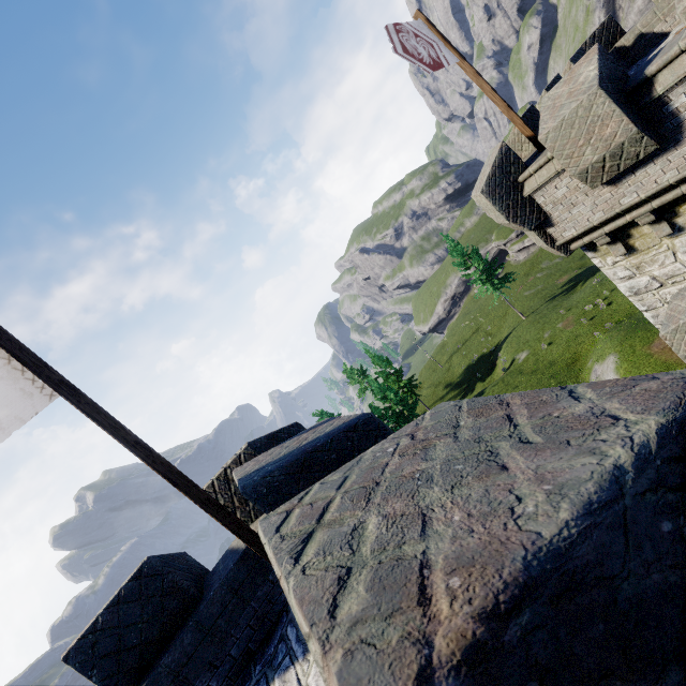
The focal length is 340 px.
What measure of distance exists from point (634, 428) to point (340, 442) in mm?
2436

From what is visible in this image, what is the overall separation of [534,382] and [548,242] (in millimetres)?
25565

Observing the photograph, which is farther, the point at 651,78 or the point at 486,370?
the point at 486,370

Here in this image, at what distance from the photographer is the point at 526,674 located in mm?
561

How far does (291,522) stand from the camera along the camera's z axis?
143 centimetres

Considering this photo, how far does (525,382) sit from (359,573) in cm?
3622

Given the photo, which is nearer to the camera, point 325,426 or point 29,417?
point 325,426

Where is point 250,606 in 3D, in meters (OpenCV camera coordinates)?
(-1.30, 3.69, 4.81)

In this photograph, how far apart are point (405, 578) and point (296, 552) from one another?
511mm

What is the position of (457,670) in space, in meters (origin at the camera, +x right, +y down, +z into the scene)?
(0.18, 0.51, 0.54)

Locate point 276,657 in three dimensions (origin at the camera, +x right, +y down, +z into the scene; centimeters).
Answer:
(-84, 396, 432)

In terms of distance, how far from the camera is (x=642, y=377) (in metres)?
1.14

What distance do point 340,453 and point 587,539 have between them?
252 centimetres

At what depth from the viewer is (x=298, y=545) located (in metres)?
1.19

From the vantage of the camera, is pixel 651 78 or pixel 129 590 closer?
pixel 129 590

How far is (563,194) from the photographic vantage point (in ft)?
28.6

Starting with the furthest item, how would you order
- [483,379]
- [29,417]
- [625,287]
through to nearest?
[483,379], [625,287], [29,417]

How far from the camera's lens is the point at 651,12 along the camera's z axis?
12086 millimetres

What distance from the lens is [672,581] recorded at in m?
0.72

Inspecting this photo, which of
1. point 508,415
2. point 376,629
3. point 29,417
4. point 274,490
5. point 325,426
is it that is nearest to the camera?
point 376,629

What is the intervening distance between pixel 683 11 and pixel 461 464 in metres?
8.56

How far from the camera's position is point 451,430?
1.57 metres

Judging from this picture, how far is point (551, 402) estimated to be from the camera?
132 centimetres
